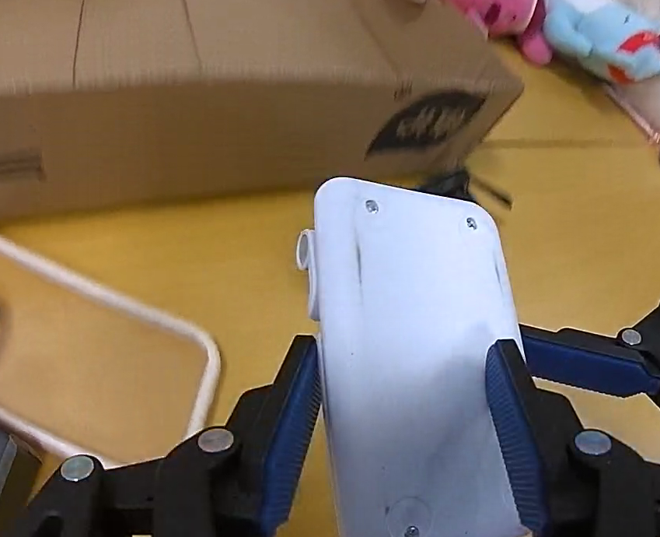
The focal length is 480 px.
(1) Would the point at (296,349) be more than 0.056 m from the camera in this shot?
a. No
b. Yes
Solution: b
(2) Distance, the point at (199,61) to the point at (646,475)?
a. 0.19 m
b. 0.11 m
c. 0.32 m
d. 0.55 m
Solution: c
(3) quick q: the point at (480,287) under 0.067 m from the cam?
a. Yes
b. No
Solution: b
